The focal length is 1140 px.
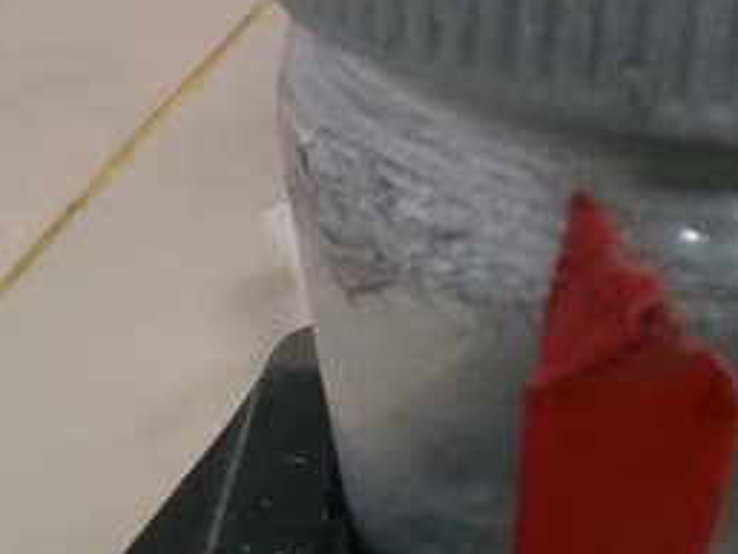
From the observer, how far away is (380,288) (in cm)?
5.9

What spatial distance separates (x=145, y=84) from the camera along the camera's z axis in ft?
1.518

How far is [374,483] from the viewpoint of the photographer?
63 mm

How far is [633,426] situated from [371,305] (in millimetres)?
15

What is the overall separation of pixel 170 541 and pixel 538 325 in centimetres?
2.6

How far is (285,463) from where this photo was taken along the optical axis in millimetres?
70

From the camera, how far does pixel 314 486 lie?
68mm

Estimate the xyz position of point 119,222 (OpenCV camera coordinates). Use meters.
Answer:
(-0.082, -0.018, 0.392)

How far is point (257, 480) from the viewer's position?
2.72 inches

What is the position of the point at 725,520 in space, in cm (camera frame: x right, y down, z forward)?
(1.8, 1.2, 5.5)

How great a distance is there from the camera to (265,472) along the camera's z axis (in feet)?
0.229

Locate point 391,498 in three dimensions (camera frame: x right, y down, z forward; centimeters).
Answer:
(0.1, 1.2, 6.2)

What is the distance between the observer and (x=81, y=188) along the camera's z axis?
40.8 cm

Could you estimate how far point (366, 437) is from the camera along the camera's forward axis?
0.205 feet
